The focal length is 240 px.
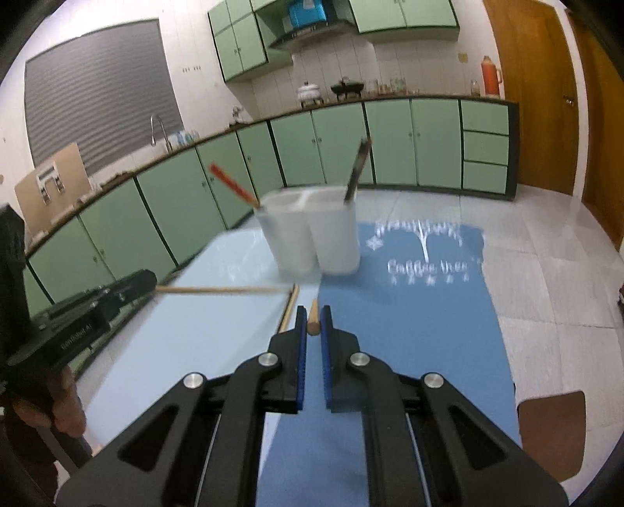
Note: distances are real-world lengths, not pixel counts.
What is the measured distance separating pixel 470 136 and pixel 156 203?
7.090ft

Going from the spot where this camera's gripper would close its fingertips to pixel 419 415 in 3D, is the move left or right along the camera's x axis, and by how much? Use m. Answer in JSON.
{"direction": "right", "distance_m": 0.035}

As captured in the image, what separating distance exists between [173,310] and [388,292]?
1.229 feet

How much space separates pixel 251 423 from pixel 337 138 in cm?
203.5

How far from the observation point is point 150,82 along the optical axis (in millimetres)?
1313

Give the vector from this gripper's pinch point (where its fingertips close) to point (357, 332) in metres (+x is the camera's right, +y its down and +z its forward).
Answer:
(0.054, 0.058, 0.153)

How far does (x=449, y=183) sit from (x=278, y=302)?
68.76 inches

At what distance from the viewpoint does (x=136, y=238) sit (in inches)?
46.42

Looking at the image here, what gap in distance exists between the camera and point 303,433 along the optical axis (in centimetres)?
18.9

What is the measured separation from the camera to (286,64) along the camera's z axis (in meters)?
1.911

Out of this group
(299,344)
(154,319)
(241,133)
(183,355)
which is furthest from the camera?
(241,133)

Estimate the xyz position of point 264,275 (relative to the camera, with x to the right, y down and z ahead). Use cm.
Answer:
(-8.6, 3.5, 41.6)

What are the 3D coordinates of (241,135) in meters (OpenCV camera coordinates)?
(-0.595, -0.998, 1.762)

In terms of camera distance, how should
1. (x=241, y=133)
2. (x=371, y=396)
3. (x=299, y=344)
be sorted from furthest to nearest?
(x=241, y=133), (x=299, y=344), (x=371, y=396)

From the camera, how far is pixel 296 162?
7.032ft

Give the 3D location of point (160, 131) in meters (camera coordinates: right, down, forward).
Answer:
(-1.343, -1.088, 1.572)

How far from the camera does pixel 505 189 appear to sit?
1320 mm

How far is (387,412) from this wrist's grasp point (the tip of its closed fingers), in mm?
77

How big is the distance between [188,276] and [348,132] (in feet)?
5.638

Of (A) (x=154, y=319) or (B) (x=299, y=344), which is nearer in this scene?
(B) (x=299, y=344)

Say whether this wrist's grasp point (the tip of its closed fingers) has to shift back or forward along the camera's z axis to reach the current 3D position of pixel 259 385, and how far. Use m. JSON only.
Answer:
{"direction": "back", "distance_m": 0.061}

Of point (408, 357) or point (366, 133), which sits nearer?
point (408, 357)

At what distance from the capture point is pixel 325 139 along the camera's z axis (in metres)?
1.860

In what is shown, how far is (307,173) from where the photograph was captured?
216.4 cm

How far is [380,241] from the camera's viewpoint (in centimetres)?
42.2

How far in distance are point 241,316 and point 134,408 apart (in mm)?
233

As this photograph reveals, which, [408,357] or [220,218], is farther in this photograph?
[220,218]
